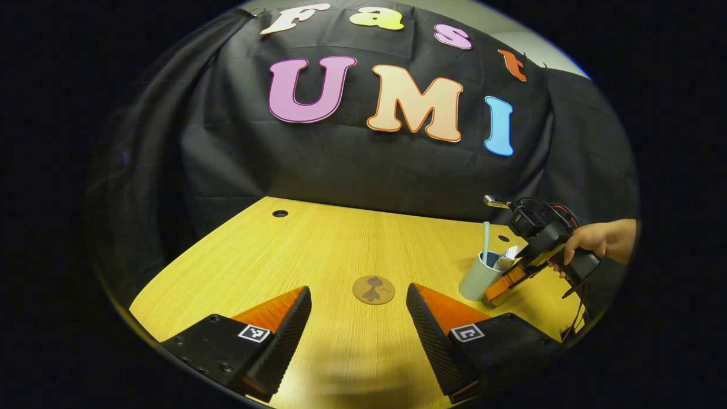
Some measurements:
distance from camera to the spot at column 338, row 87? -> 50.2 cm
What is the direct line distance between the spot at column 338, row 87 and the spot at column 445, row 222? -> 69.5 cm
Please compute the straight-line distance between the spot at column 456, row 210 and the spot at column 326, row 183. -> 54.3 cm
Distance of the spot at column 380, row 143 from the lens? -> 60.9 cm
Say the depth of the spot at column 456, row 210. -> 72.5 cm
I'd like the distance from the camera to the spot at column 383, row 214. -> 70.0 cm
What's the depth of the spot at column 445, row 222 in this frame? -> 70.1 cm
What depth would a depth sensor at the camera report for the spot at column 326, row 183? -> 67.0 cm
